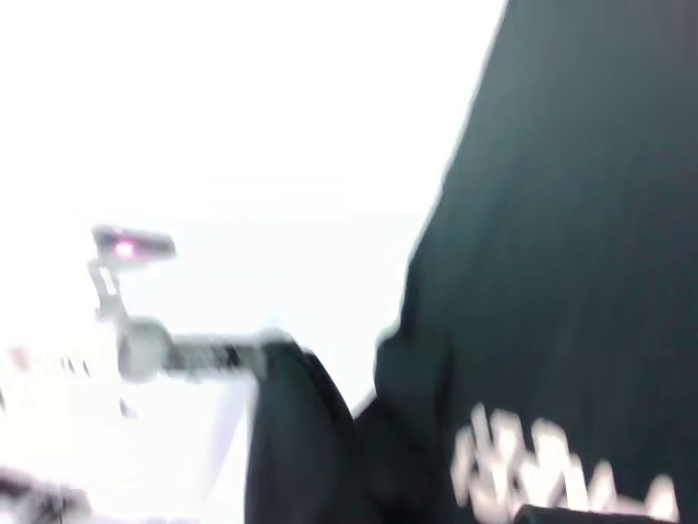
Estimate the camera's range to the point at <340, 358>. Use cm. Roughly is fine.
About 81 centimeters.
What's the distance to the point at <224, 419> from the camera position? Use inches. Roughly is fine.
About 36 inches.
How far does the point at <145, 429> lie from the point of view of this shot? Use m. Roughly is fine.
About 0.90 meters.
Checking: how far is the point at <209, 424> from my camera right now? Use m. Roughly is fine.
About 0.92 meters.
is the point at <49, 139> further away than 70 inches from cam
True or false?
False.
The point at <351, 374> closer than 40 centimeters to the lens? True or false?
False.
